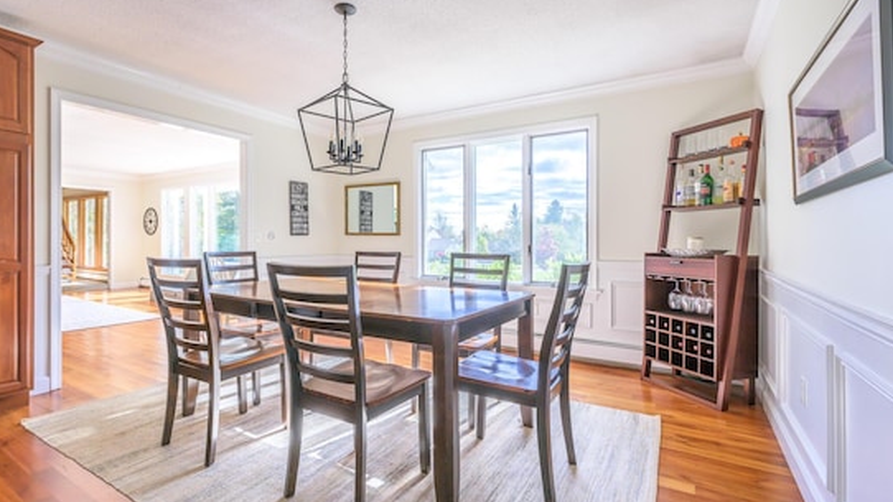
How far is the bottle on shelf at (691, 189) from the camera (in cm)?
333.3
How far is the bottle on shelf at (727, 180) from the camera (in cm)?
315.1
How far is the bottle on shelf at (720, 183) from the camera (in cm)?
341.5
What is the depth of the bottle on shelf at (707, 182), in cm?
325.8
